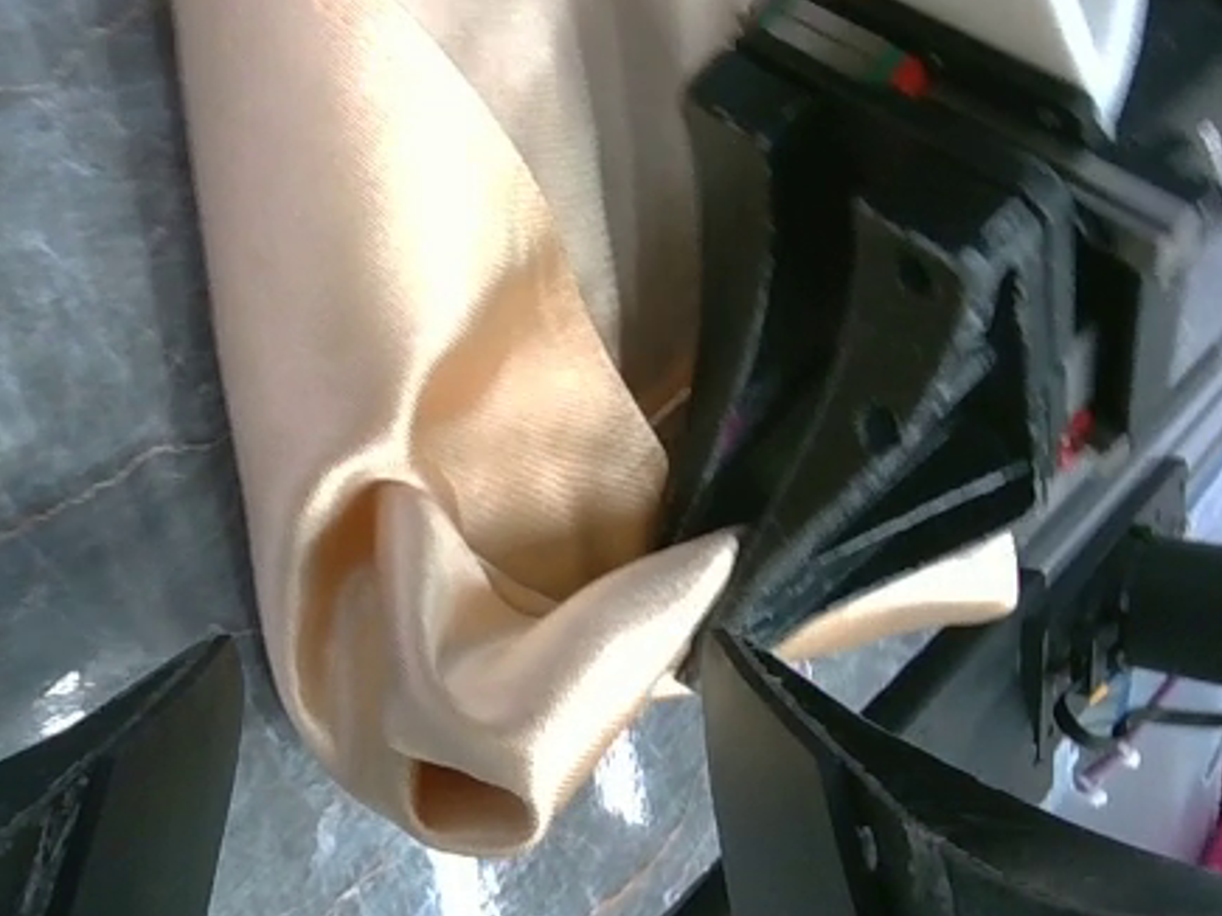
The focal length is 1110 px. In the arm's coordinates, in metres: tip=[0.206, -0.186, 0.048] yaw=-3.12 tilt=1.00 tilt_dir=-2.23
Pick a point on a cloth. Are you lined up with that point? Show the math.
Cloth: at (439, 57)
Spot straight below the gripper: (337, 625)
Error right in the image ≈ 0.008 m
Error up in the image ≈ 0.082 m
Image right, in the arm's axes = (cos(yaw), sin(yaw)) = (cos(-3.12), sin(-3.12)) = (-1.000, -0.022)
Image up, in the arm's axes = (-sin(yaw), cos(yaw)) = (0.022, -1.000)
Move = error right · image right + error up · image up = 0.008 · (-1.000, -0.022) + 0.082 · (0.022, -1.000) = (-0.006, -0.082) m
New position = tip + move = (0.206, -0.186) + (-0.006, -0.082) = (0.200, -0.268) m
Distance to move = √((-0.006)² + (-0.082)²) = 0.082 m
Lined up (within 0.02 m)? 0.082 ≥ 0.02, so no
